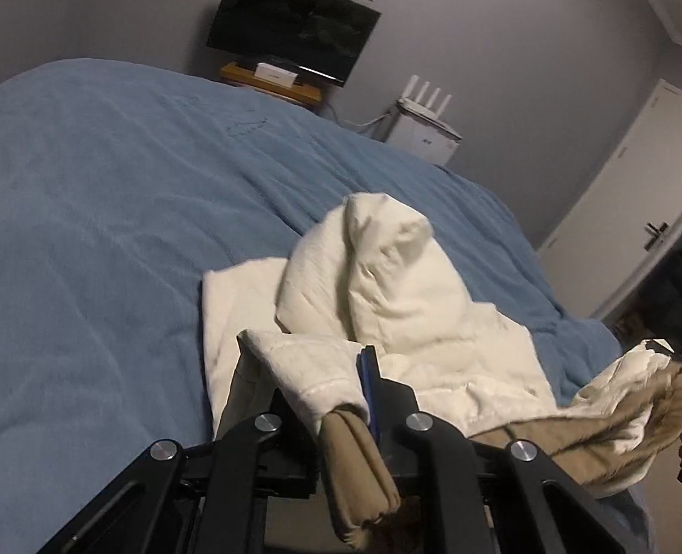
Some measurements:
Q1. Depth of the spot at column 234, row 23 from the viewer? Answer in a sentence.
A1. The spot at column 234, row 23 appears at a camera distance of 1.190 m.

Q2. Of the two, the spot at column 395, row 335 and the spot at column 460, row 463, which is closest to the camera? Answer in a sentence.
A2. Checking the spot at column 395, row 335 against the spot at column 460, row 463, the one with less depth is the spot at column 460, row 463.

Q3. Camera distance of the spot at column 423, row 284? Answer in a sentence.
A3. The distance between the camera and the spot at column 423, row 284 comes out to 0.443 m.

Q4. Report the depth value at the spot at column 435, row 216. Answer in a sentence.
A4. The camera is separated from the spot at column 435, row 216 by 0.788 m.

